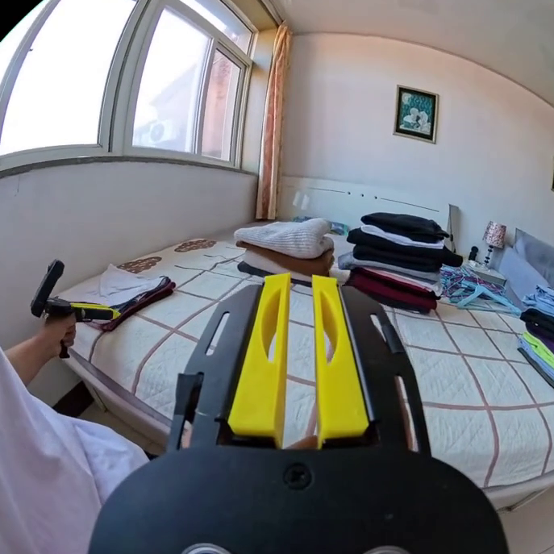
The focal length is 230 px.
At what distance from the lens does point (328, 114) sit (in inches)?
75.23

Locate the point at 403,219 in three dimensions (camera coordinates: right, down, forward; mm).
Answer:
(386, -188, 626)

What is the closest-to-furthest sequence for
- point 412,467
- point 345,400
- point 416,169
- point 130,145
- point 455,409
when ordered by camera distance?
1. point 412,467
2. point 345,400
3. point 455,409
4. point 130,145
5. point 416,169

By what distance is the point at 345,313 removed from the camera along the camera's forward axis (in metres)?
0.092

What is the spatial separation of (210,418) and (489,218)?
2.777 m

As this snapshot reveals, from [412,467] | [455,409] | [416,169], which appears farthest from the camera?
[416,169]

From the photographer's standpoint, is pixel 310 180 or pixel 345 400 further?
pixel 310 180

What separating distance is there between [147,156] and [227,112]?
127.9cm

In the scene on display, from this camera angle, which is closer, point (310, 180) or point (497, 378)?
point (497, 378)

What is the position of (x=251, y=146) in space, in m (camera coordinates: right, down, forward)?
(-0.269, -1.269, 2.028)

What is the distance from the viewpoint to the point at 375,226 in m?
0.641

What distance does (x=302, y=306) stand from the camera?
2.060ft

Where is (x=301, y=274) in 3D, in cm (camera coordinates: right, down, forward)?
(8.7, -0.9, 78.2)

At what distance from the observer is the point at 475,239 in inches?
69.72

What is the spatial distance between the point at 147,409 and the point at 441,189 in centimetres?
260.2

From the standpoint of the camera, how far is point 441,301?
762 millimetres

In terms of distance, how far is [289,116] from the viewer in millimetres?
2004

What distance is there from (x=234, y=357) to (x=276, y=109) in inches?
89.52

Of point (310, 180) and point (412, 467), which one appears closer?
point (412, 467)

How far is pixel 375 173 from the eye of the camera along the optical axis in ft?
6.476

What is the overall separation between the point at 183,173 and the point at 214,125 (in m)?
0.942

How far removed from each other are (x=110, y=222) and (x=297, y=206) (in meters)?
1.766

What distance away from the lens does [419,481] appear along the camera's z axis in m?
0.032
